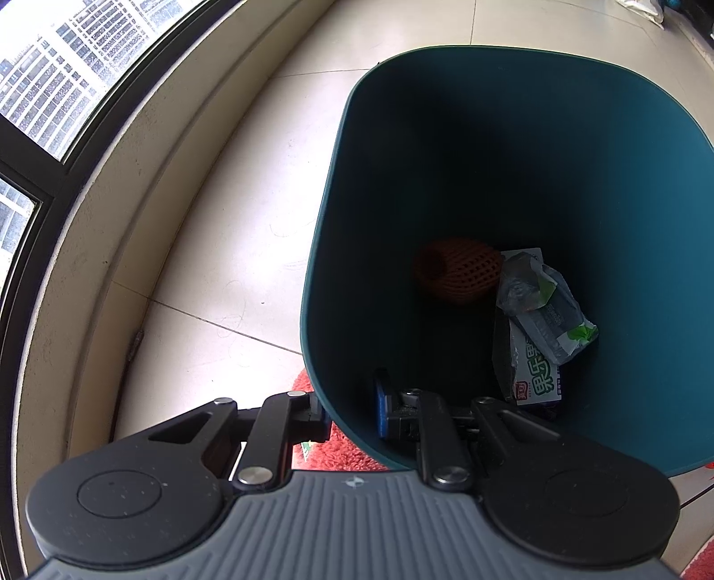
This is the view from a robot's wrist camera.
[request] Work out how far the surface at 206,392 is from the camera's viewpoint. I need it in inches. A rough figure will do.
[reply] The camera is separated from the surface at 206,392 by 18 in.
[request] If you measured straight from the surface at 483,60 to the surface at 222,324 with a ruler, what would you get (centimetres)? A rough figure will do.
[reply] Taking depth into account, the surface at 483,60 and the surface at 222,324 are 47 cm apart.
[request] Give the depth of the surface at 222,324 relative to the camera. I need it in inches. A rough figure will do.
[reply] From the lens, the surface at 222,324 is about 19 in away.
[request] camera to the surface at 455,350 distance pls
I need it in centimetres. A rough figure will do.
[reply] The distance from the camera to the surface at 455,350 is 34 cm.
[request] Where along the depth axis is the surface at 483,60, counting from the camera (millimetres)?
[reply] Relative to the camera, the surface at 483,60 sits at a depth of 171 mm.
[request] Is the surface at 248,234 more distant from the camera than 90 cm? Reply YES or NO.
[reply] NO
